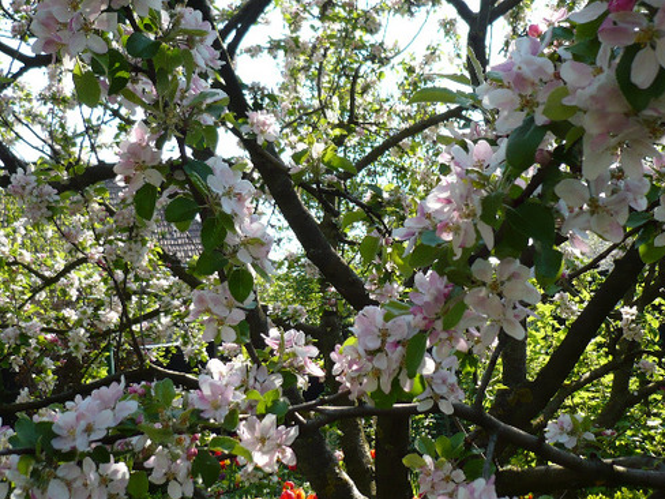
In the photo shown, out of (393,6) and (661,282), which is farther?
(393,6)

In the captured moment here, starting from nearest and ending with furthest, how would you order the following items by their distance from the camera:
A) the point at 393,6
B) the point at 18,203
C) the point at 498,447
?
the point at 498,447
the point at 18,203
the point at 393,6

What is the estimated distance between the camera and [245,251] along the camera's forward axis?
1505 mm

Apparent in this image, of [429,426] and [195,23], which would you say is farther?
[429,426]

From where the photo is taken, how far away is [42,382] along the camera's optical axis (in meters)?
4.65

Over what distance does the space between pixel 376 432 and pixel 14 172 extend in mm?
2317

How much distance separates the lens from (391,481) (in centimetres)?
273

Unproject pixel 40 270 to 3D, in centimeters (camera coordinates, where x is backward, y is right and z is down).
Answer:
(-545, -213, 16)

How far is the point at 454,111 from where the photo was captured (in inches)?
161

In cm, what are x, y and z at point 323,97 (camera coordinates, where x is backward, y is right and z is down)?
(-644, -7, -134)

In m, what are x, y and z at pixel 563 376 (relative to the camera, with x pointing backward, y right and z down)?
(-2.54, 0.82, 0.46)

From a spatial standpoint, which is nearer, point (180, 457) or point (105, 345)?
point (180, 457)

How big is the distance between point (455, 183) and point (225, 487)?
674 cm

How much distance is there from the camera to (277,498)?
7.47 m

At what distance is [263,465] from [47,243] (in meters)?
5.94

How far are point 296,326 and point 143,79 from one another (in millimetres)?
2676

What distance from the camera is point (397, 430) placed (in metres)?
2.65

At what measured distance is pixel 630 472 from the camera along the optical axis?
6.08 ft

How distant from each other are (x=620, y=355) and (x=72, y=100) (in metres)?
3.44

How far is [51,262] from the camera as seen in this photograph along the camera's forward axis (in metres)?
5.19

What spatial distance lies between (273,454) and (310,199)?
3572 millimetres

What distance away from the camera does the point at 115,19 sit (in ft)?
4.40

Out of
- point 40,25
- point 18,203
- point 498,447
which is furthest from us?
point 18,203
